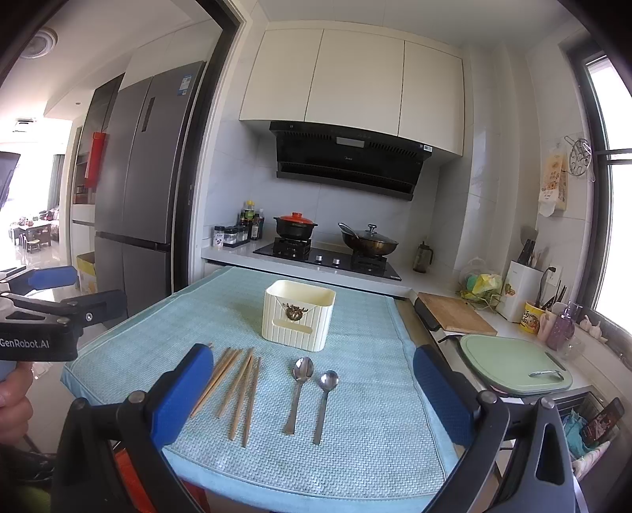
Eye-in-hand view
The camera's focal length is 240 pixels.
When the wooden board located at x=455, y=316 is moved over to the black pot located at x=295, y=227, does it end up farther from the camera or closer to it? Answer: farther
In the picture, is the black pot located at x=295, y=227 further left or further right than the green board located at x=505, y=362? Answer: left
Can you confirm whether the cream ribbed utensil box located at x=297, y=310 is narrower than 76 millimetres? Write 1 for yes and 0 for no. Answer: 0
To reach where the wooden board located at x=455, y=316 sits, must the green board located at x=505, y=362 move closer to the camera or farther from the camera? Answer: farther
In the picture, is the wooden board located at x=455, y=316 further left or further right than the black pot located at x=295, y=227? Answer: right
